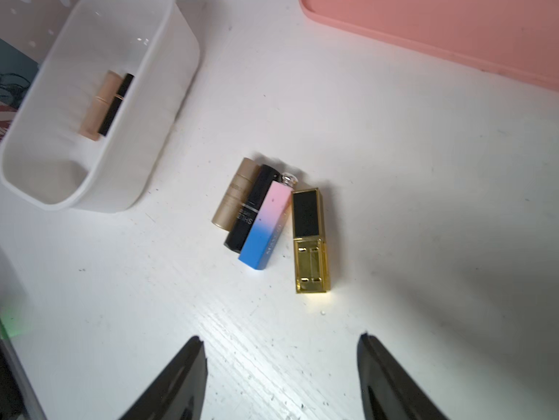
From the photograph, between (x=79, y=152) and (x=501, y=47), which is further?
(x=79, y=152)

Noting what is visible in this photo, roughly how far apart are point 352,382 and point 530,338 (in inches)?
4.52

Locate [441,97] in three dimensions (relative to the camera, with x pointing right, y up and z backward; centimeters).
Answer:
(13.3, 8.6, -20.1)

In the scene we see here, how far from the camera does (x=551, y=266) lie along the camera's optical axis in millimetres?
158

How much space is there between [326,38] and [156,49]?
0.548 feet

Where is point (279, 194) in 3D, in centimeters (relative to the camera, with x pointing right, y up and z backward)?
(0.0, 1.2, -20.5)

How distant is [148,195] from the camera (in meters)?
0.277

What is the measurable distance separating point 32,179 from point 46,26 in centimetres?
33.9

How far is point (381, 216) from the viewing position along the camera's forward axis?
0.643 ft

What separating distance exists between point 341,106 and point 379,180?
3.00 inches

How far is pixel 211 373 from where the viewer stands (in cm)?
21.1

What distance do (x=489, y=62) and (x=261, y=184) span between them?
20.1cm

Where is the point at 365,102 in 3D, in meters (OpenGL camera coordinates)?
(0.078, 0.090, -0.221)

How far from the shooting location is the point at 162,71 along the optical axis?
0.803 ft

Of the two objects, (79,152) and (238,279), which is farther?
(79,152)

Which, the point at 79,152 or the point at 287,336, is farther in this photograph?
the point at 79,152

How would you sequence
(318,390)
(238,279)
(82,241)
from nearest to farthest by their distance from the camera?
(318,390) → (238,279) → (82,241)

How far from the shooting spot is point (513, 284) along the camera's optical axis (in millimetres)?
161

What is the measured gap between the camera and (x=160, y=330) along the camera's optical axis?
0.771 feet

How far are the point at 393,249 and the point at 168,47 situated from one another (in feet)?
0.894

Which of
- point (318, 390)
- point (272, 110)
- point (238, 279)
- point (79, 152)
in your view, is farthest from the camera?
point (79, 152)

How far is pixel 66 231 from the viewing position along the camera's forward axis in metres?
0.305

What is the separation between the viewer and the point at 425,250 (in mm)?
181
